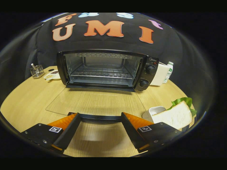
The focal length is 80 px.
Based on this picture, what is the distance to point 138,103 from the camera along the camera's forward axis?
0.948 feet

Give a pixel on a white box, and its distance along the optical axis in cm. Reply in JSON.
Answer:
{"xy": [160, 74], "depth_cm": 36.0}

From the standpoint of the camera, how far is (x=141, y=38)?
1.900 ft

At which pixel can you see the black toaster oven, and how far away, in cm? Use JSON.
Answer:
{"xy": [149, 77], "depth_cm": 28.2}

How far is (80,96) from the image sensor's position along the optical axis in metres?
0.284

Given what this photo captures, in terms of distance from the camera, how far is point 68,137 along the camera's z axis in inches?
2.56

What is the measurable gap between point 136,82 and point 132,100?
0.084m

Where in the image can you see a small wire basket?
(37,71)

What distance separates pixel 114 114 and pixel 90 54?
0.238 meters

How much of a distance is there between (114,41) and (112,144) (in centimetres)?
79.0

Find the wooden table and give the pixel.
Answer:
(25,101)

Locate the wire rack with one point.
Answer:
(101, 72)

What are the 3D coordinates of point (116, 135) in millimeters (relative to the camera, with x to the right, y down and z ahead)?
(13, 147, 160)

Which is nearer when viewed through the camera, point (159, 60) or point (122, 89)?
point (122, 89)

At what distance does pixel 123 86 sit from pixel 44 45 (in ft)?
3.663

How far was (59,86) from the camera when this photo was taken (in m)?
0.325

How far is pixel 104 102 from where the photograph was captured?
27.2 centimetres

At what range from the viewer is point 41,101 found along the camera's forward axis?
0.213 m

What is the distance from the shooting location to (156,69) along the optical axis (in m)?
0.250

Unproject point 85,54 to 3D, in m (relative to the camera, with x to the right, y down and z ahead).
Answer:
(-0.088, -0.117, 0.229)

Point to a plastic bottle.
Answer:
[170,71]

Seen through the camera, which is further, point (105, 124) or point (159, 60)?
point (159, 60)

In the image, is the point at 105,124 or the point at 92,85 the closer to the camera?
the point at 105,124
